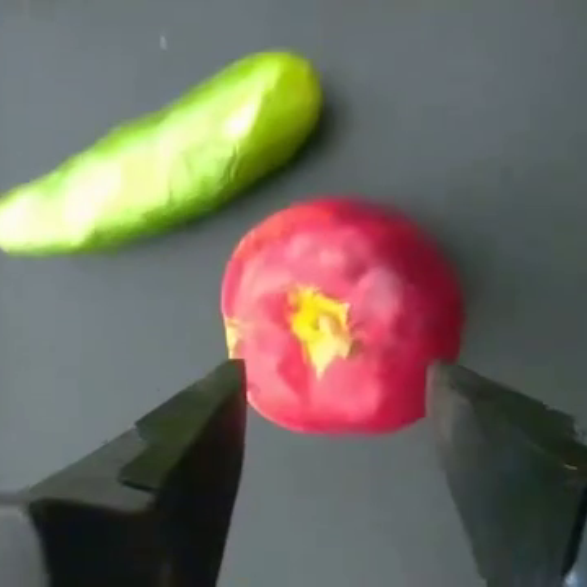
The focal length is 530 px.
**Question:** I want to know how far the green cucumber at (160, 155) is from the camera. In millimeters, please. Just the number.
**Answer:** 196

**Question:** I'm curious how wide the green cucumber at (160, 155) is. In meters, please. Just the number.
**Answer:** 0.044

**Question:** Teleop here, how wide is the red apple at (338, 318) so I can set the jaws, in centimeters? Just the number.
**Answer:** 7.2

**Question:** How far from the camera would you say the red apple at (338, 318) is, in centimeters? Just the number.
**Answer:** 14.4

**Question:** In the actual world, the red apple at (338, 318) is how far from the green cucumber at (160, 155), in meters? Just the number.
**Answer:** 0.100

